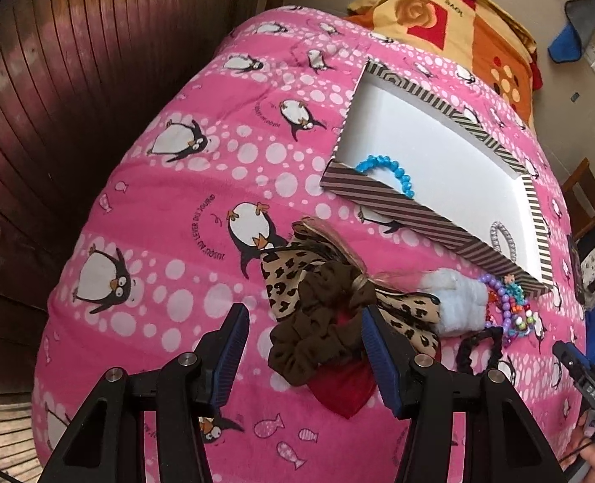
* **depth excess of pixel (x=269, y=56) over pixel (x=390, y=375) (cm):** 19.7
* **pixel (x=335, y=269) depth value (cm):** 15.5
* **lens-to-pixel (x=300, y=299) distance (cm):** 15.7
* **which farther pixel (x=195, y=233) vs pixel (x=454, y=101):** pixel (x=454, y=101)
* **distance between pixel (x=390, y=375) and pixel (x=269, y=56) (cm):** 35.0
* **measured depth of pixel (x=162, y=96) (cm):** 37.7
